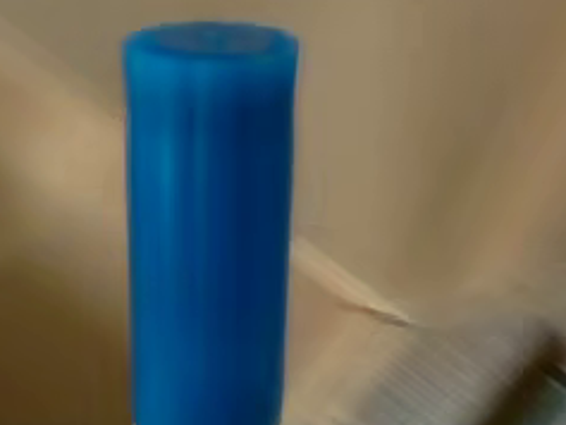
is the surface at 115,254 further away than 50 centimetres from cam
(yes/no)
no

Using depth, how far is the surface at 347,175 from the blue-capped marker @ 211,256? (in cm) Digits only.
7.7

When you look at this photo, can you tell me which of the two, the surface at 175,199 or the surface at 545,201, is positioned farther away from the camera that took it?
surface at 545,201

